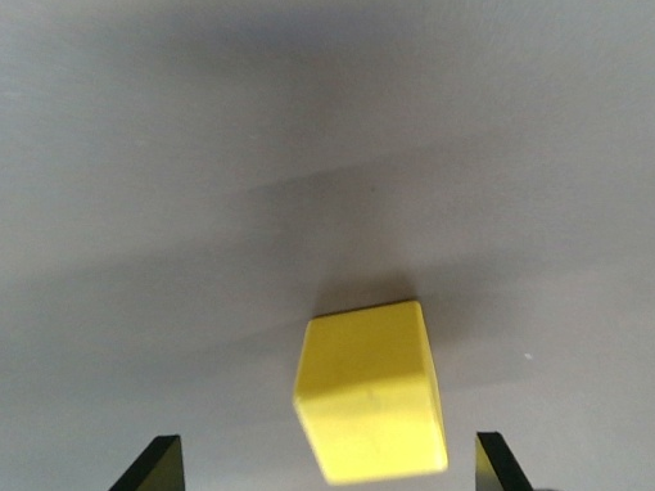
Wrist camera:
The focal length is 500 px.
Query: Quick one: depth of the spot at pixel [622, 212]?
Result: ~18.3 cm
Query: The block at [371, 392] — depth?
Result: ~17.4 cm
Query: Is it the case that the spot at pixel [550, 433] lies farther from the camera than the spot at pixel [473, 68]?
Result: yep
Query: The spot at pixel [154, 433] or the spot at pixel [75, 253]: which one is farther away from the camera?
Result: the spot at pixel [154, 433]
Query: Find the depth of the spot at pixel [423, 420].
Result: ~17.8 cm
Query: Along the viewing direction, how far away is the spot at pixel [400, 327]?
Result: ~19.8 cm
